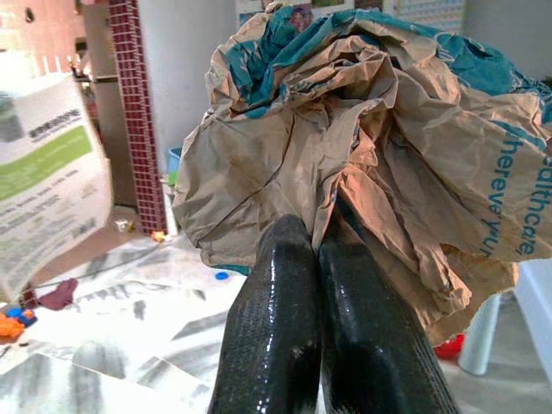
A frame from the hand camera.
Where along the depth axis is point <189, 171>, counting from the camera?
5.6in

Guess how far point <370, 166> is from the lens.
4.5in

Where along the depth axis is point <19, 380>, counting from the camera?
44.4in

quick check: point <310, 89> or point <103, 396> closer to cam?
point <310, 89>

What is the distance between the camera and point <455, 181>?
4.0in

